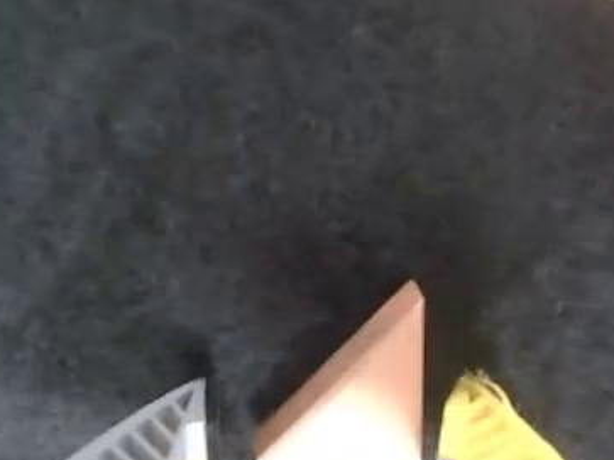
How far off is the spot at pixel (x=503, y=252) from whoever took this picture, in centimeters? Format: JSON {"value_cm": 11.0}
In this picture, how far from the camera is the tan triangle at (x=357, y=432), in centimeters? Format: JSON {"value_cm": 11.3}
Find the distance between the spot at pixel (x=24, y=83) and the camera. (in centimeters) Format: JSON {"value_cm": 9.7}
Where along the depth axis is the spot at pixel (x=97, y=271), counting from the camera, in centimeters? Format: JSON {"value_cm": 10.6}
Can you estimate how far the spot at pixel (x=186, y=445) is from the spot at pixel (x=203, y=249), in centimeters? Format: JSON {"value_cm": 2.9}
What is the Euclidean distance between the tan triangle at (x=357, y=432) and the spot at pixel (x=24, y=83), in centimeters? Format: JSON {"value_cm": 6.7}
